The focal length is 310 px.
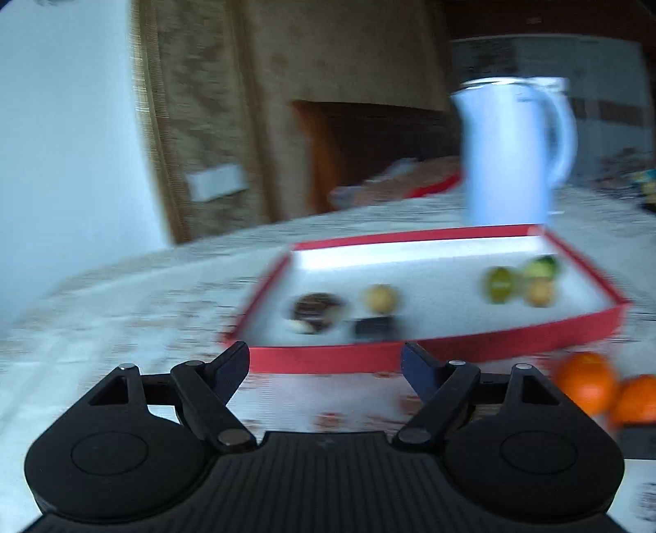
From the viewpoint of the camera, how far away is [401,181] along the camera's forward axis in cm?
124.5

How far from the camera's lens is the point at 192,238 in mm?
890

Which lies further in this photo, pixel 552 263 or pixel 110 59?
pixel 110 59

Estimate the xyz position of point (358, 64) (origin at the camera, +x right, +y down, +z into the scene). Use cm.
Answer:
(19.1, -116.7, 143.3)

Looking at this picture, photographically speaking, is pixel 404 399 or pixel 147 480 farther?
pixel 404 399

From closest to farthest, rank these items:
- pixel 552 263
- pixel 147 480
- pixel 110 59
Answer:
pixel 147 480 → pixel 552 263 → pixel 110 59

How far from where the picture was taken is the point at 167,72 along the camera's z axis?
27.47 inches

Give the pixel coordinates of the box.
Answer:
(431, 353)

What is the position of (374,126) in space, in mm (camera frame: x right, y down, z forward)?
(255, -755, 1439)

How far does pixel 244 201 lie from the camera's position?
1012 millimetres

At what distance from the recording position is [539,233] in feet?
1.008

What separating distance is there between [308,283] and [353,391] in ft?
0.560

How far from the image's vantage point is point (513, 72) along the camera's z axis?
2.400 m

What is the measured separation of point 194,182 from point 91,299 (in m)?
0.542

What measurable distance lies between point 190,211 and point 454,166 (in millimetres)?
1430

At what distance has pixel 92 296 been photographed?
43.8cm

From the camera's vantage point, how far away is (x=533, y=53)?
83.28 inches

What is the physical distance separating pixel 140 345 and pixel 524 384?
1.079ft
